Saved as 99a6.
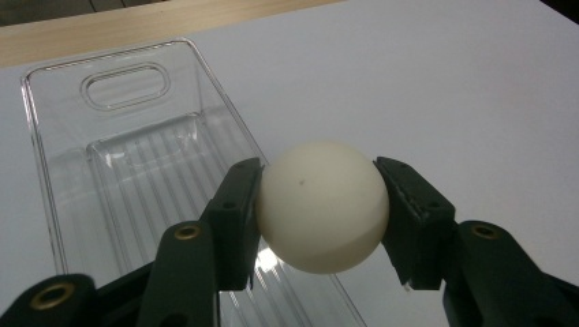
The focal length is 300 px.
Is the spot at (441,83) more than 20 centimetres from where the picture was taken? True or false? true
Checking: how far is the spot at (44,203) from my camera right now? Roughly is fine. approx. 20 centimetres
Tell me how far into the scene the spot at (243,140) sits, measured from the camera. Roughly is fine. approx. 25 centimetres
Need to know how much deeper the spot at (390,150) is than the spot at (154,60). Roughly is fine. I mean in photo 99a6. approx. 7 centimetres
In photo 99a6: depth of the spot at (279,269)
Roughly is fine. approx. 20 centimetres
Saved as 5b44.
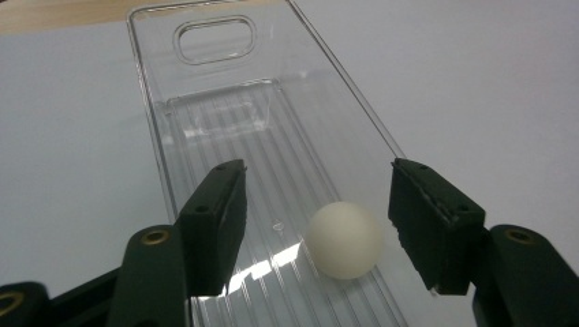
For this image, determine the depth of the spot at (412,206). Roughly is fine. approx. 9 centimetres
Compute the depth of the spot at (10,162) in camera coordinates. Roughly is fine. approx. 19 centimetres
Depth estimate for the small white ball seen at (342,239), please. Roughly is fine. approx. 14 centimetres
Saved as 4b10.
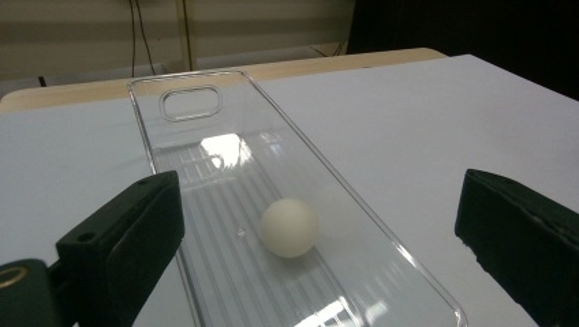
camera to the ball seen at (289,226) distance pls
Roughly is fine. approx. 19 centimetres
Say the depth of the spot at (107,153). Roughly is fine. approx. 28 centimetres
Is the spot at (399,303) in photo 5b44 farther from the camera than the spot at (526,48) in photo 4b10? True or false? false
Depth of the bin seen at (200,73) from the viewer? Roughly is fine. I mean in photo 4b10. approx. 26 centimetres
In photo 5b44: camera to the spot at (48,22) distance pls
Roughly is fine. approx. 29 centimetres
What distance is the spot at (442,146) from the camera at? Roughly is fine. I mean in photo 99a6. approx. 28 centimetres
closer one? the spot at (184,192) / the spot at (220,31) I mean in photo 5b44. the spot at (184,192)
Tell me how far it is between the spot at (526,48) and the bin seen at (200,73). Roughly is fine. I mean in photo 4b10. approx. 104 centimetres
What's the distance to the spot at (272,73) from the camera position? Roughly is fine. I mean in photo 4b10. approx. 49 centimetres
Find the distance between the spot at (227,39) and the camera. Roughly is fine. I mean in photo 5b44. approx. 27 centimetres
